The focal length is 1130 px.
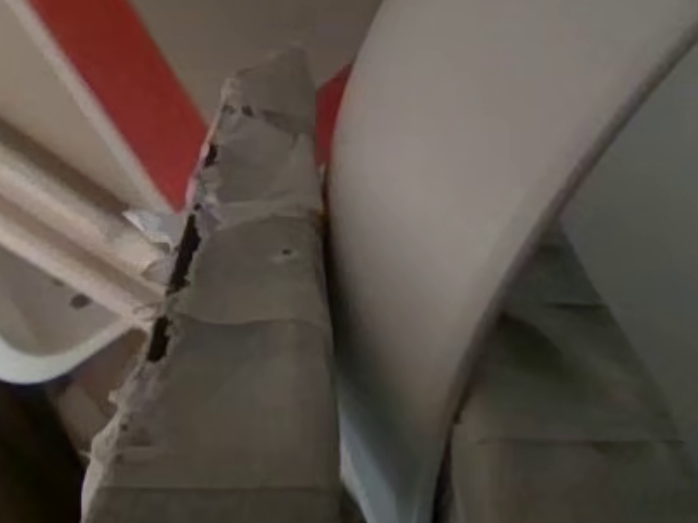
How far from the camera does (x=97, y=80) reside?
12.5cm

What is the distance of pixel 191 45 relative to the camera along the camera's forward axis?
128 millimetres

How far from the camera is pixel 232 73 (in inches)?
5.21

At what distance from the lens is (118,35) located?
12.3 cm

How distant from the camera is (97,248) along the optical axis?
24.8 cm

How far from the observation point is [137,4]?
0.12 metres

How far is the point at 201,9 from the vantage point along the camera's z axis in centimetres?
12.7
